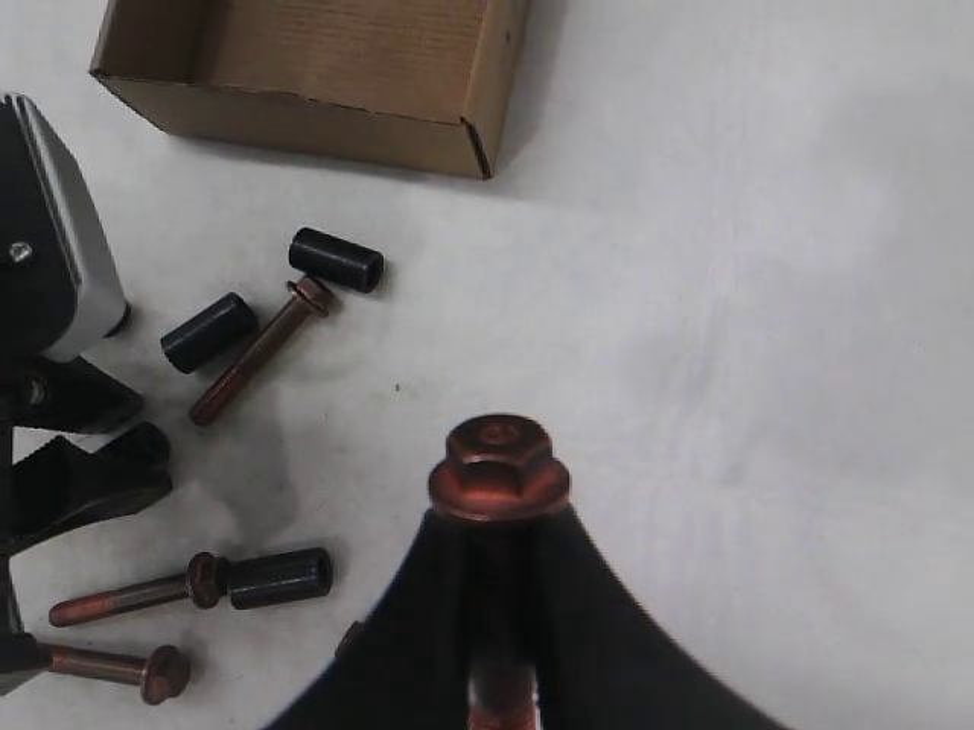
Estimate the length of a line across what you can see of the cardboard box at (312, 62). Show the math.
Physical span ~ 15.2 cm
Opposite edges: (99, 32), (511, 91)
Span in pixels = sqrt((511 - 99)**2 + (91 - 32)**2) = 416 px
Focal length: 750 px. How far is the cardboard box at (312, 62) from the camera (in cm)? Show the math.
Depth = focal length * physical span / span in pixels = 750 * 15.2 / 416 = 27.4 cm
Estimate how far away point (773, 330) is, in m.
0.278
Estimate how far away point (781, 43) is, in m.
0.295
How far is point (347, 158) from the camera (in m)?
0.306
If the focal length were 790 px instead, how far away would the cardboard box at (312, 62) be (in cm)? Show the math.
Depth = focal length * physical span / span in pixels = 790 * 15.2 / 416 = 28.9 cm
